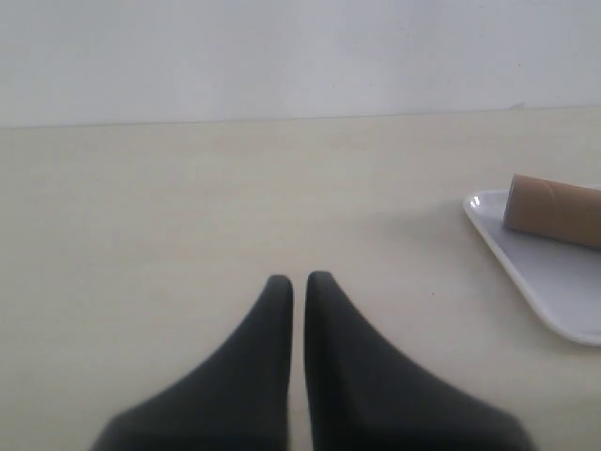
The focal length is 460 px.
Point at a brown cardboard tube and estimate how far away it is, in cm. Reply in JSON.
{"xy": [562, 211], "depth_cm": 39.8}
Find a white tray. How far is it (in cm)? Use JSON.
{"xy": [556, 274], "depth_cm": 38.5}
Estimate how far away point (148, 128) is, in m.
0.670
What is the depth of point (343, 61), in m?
0.643
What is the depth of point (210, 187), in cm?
52.4
